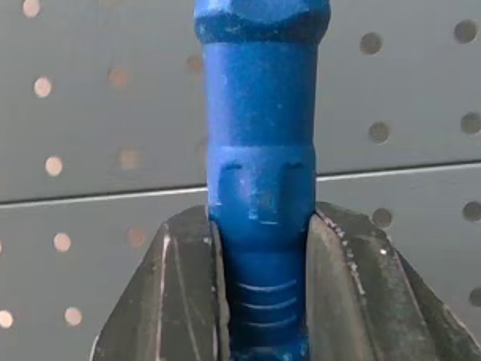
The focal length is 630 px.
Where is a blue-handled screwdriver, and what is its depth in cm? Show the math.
Position in the image: (262, 8)
Edges: (207, 169), (314, 169)
Size in the image = 314 - 207 = 107 px
Physical size: about 1.6 cm
Distance = focal length * physical size / size in the image = 630 * 1.6 / 107 = 9.4 cm
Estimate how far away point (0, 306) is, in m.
0.202
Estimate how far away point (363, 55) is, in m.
0.167
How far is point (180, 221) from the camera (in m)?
0.094
